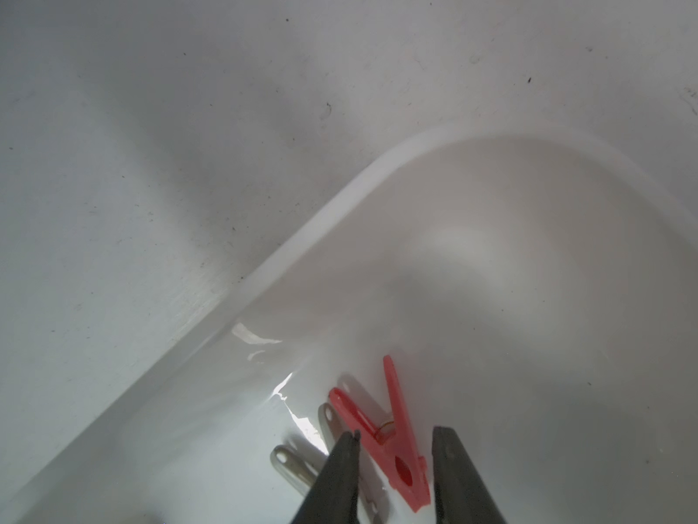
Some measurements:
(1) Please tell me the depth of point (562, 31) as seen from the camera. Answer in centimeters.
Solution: Close to 14.2 cm.
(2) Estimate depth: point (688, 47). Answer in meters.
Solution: The camera is 0.134 m from point (688, 47).
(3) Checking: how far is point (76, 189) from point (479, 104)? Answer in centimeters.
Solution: Somewhere around 21.5 cm.
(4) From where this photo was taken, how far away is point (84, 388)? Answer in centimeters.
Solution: Around 15.3 cm.
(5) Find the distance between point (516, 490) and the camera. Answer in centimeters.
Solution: Point (516, 490) sits about 12.0 cm away.
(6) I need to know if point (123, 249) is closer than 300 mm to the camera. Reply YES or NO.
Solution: YES.
